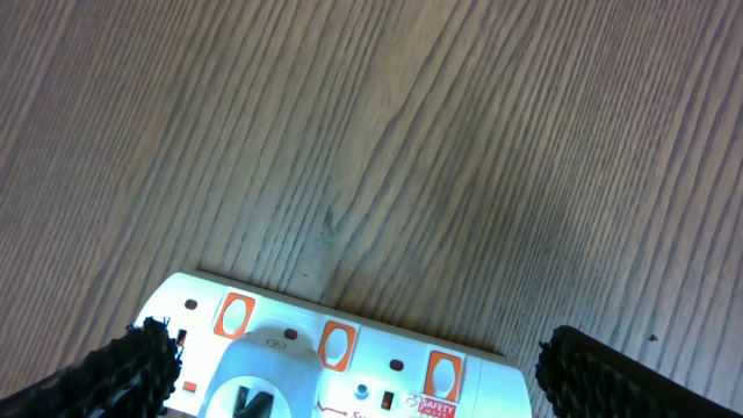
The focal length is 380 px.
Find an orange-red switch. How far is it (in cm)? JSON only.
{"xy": [445, 364], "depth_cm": 18.4}
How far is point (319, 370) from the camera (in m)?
0.170
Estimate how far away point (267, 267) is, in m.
0.218
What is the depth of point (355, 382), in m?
0.182
